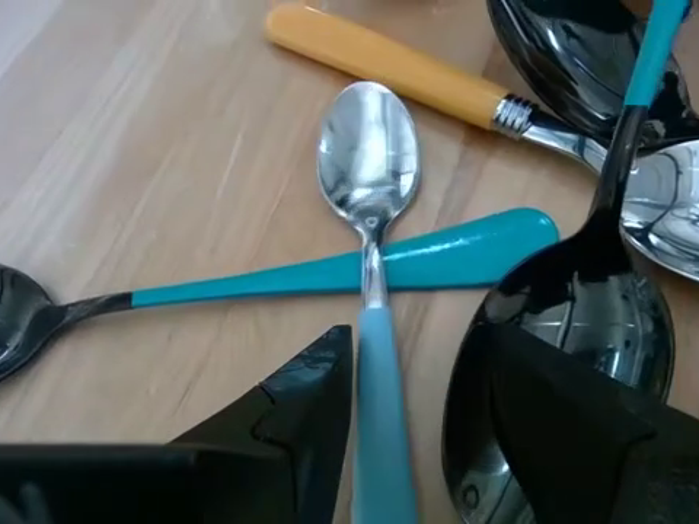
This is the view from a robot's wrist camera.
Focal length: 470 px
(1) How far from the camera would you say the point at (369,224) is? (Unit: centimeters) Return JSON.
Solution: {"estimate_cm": 12.4}
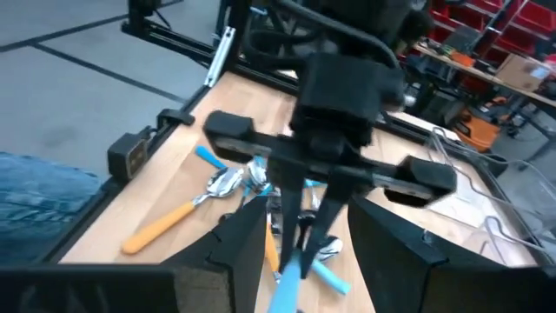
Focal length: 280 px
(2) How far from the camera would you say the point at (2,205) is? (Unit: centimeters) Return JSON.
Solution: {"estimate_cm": 52.7}
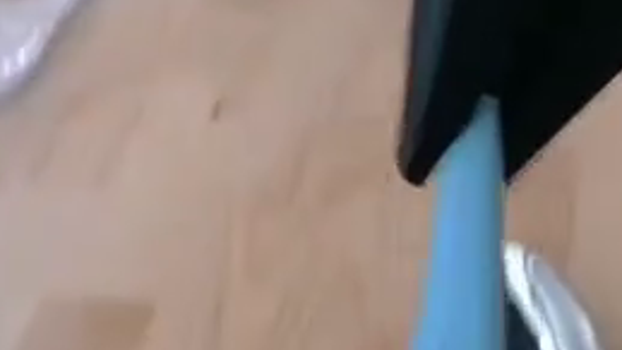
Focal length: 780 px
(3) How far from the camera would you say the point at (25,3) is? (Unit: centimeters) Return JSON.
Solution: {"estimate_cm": 43.2}
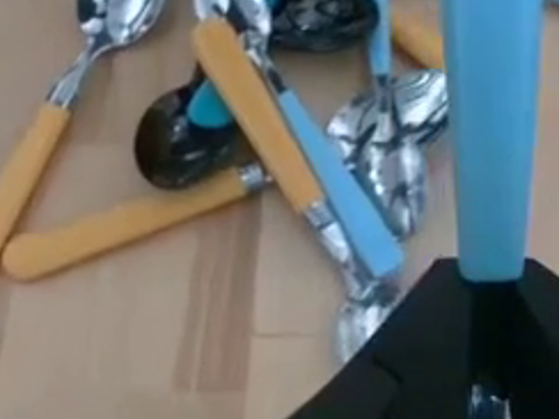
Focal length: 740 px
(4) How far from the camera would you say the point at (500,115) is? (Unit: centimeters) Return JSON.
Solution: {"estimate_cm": 8.4}
